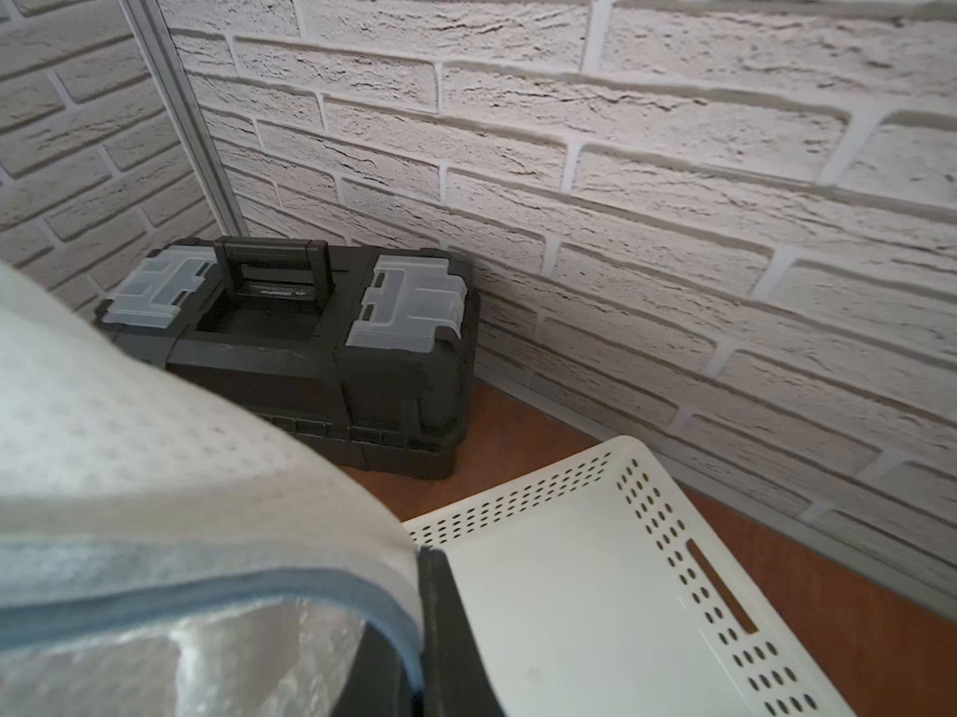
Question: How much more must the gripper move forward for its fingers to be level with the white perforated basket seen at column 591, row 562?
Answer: 21.0cm

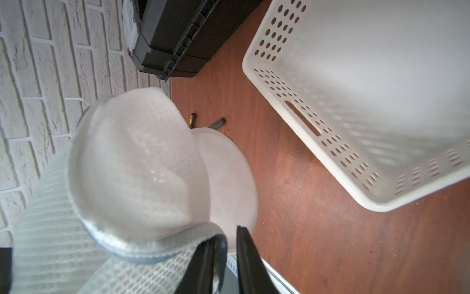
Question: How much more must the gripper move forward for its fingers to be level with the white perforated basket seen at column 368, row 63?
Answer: 17.3cm

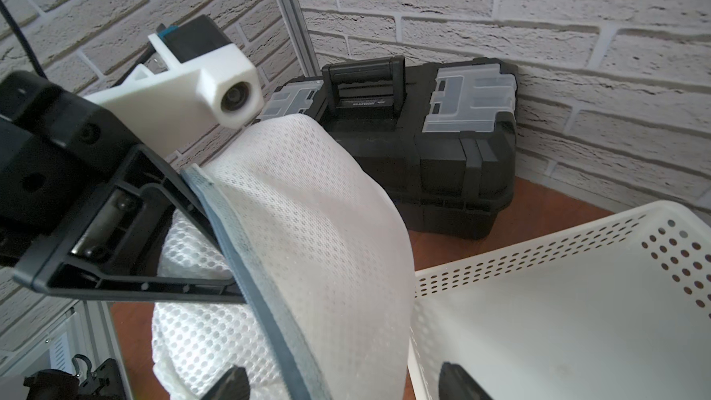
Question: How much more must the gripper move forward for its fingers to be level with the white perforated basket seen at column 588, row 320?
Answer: 19.0cm

